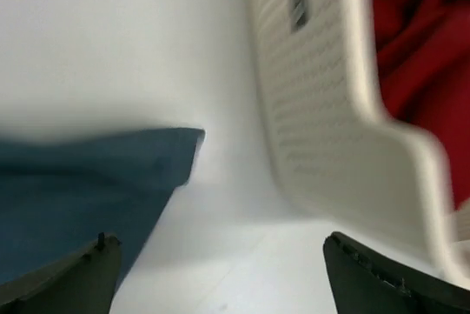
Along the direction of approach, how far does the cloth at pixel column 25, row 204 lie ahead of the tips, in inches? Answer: 3 inches from the fingertips.
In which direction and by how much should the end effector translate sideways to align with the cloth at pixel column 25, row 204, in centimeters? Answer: Close to 16 centimeters left.
